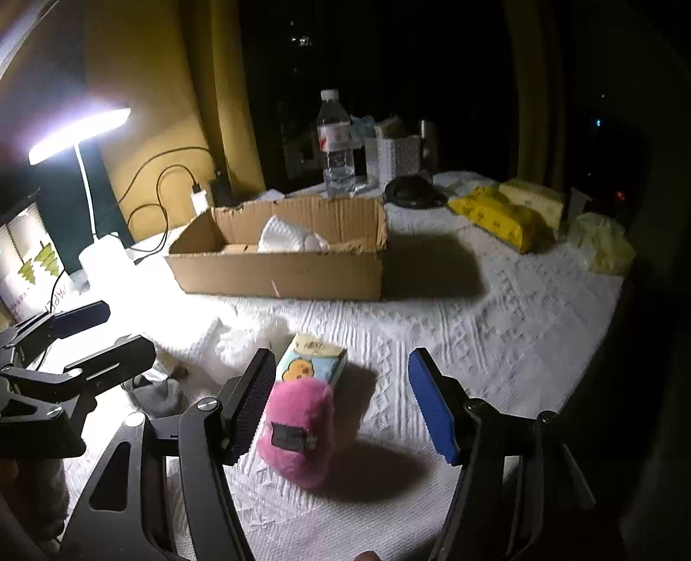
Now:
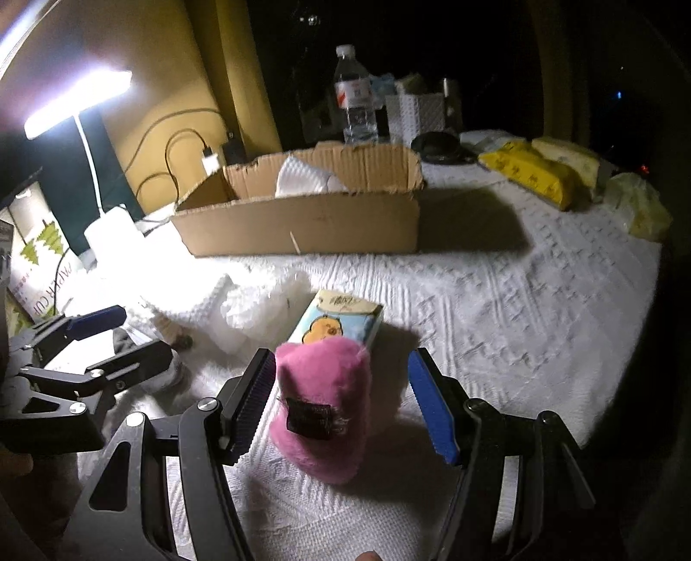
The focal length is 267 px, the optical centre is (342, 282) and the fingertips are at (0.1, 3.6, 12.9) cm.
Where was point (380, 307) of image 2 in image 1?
[344, 351]
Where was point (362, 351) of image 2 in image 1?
[327, 389]
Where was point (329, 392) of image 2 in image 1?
[303, 418]
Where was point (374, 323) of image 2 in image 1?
[338, 365]
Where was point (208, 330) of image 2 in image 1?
[204, 365]
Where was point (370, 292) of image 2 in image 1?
[338, 335]
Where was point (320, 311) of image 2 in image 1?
[296, 354]
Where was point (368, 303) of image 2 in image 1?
[335, 347]
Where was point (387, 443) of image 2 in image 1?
[349, 458]
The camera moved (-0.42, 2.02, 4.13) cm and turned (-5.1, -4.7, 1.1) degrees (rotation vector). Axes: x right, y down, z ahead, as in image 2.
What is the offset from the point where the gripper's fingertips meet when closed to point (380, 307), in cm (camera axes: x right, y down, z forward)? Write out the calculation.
Same point in image 1: (344, 351)
Lens distortion: too large to triangulate
Depth ≈ 16.9 cm
Right of the camera = (x − centre x) × depth ÷ focal length = (380 − 342) × 16.9 ÷ 267 = 2.4 cm
Down from the camera = (y − centre y) × depth ÷ focal length = (307 − 282) × 16.9 ÷ 267 = 1.6 cm
From the fingertips = (right, down, depth) − fingertips = (2.4, 1.6, 16.9) − (0.1, 3.6, 12.9) = (2.3, -2.0, 4.0) cm
Is that point where the fingertips would close? no
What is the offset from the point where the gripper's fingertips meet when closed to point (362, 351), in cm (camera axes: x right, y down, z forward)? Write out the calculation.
Same point in image 1: (327, 389)
Lens distortion: too large to triangulate
Depth ≈ 11.2 cm
Right of the camera = (x − centre x) × depth ÷ focal length = (362 − 342) × 11.2 ÷ 267 = 0.8 cm
Down from the camera = (y − centre y) × depth ÷ focal length = (351 − 282) × 11.2 ÷ 267 = 2.9 cm
From the fingertips = (right, down, depth) − fingertips = (0.8, 2.9, 11.2) − (0.1, 3.6, 12.9) = (0.7, -0.7, -1.7) cm
Is that point where the fingertips would close? maybe
